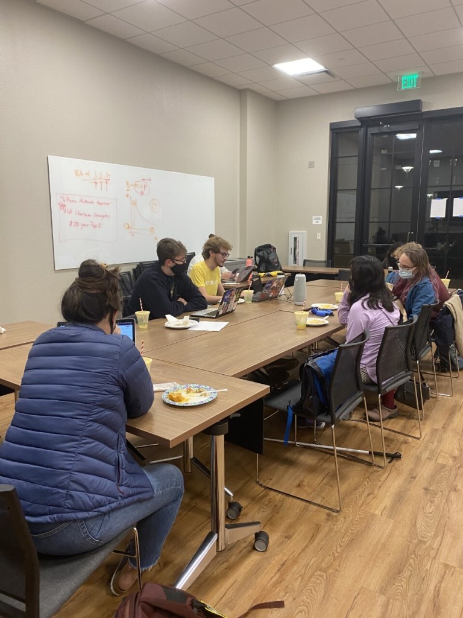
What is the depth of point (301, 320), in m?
2.936
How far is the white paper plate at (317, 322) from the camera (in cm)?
306.1
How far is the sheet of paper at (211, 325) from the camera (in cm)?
299.6
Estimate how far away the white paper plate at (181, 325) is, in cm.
294.1
